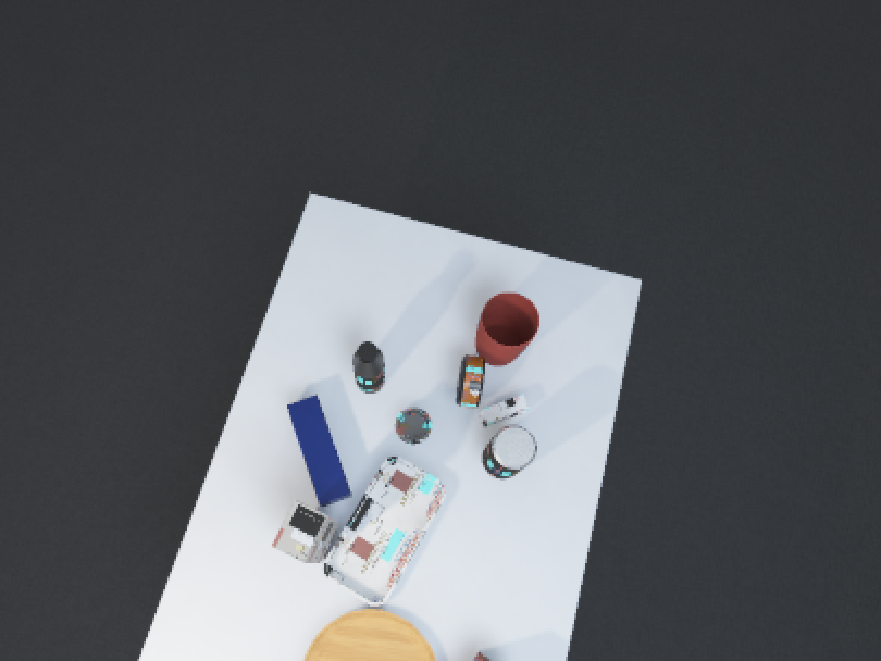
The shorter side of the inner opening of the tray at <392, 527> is 10.2 cm.
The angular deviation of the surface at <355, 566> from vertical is 90 deg.
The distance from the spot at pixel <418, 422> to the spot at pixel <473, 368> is 13.5 cm.
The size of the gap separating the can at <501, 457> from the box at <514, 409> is 2.5 cm.
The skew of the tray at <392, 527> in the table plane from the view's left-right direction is 61 deg.
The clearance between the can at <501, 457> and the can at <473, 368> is 5.6 cm.
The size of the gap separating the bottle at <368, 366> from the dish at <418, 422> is 5.5 cm.
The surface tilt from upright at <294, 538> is 90 deg.
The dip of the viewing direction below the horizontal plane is 70 deg.
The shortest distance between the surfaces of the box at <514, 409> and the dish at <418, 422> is 8.2 cm.
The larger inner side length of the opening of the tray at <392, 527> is 20.7 cm.
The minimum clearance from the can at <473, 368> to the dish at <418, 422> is 4.9 cm.
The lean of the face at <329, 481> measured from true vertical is 89 deg.
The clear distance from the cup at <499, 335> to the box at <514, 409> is 5.7 cm.
